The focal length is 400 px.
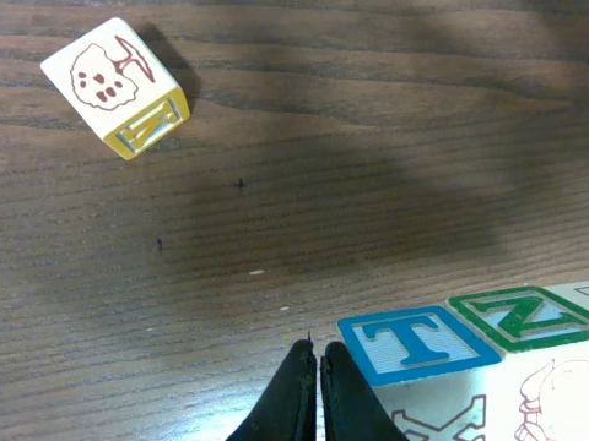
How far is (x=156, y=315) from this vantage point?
15.2 cm

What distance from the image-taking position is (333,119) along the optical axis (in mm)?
167

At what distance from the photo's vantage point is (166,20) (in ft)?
0.540

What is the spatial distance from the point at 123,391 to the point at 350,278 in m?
0.094

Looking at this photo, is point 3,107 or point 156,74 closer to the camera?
point 156,74

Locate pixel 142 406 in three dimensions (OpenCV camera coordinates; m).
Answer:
(-0.055, 0.068, 0.148)

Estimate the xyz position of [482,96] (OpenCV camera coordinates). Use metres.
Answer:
(0.086, -0.057, 0.176)

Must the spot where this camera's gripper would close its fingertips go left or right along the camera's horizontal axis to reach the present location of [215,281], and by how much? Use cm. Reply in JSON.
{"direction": "left", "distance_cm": 3.6}

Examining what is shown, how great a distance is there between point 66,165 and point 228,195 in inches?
2.38

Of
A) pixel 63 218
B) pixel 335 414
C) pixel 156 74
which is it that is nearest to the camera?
pixel 335 414

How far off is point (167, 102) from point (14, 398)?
11.6cm

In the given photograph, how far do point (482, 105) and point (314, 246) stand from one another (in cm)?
10.1

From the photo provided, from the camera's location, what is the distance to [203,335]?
0.153 m

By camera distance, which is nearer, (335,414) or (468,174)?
(335,414)

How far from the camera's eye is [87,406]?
0.146 m

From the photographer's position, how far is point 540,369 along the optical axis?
0.077 metres

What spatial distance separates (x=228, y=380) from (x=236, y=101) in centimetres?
11.0

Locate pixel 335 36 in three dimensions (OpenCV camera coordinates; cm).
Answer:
(1.8, -8.0, 17.2)

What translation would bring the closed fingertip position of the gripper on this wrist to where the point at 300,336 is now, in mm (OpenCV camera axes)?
(-3, 12, 61)

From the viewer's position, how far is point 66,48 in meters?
0.130

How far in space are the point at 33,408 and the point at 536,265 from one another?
0.206 m

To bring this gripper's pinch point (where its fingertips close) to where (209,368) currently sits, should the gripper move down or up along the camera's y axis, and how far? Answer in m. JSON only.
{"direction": "down", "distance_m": 0.022}

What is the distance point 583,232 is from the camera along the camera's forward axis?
0.571 ft

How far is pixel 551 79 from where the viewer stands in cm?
18.1

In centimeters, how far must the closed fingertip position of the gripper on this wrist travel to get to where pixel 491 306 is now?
4.6

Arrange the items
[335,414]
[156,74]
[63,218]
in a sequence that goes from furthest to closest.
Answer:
[63,218]
[156,74]
[335,414]
